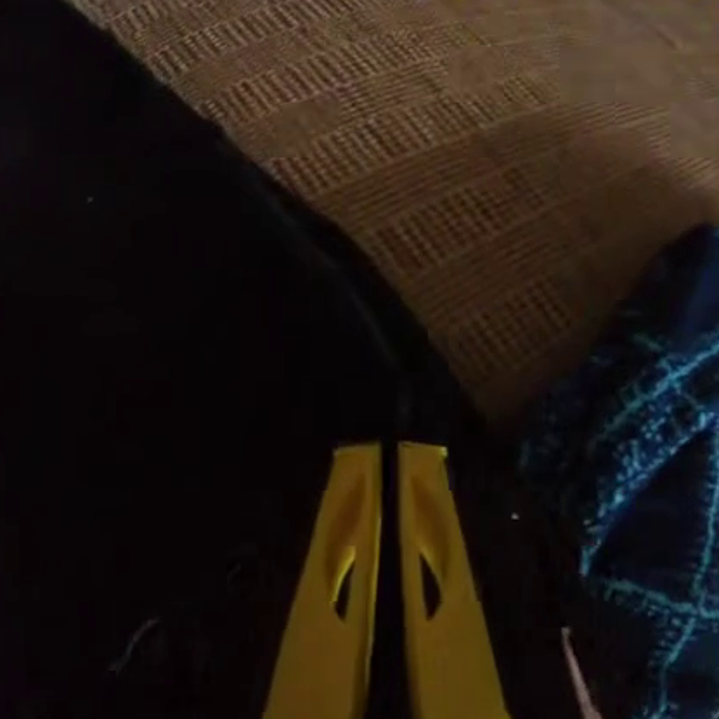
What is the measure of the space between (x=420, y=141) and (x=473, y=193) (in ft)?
0.158

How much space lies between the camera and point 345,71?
1.014 ft

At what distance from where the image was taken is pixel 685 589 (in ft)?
0.579

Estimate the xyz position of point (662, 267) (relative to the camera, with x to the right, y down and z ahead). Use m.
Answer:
(0.184, -0.063, 0.268)

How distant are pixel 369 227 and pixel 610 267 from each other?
15.5 centimetres

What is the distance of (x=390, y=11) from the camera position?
0.339m

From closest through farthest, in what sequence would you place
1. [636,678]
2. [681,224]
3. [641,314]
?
[636,678] < [641,314] < [681,224]

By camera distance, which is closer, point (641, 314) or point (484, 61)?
point (641, 314)

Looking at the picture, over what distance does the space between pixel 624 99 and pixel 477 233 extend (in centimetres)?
22.2

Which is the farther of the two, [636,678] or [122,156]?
[122,156]

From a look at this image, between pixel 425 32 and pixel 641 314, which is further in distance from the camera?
pixel 425 32

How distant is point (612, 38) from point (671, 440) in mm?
408

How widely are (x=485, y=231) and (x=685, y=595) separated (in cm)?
22.3

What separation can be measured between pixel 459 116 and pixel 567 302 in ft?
0.471

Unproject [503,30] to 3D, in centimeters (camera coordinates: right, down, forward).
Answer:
(11.0, -27.6, 35.3)

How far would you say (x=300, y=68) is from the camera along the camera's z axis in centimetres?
30.5

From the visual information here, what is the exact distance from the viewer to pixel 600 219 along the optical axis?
302 millimetres

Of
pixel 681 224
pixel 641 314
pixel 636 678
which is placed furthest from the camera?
pixel 681 224

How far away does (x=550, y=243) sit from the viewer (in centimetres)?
28.8

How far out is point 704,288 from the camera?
231 millimetres

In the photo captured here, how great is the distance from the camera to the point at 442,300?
264mm

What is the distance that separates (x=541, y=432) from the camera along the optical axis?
215 millimetres

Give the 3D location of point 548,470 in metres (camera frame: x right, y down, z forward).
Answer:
(0.083, 0.047, 0.202)
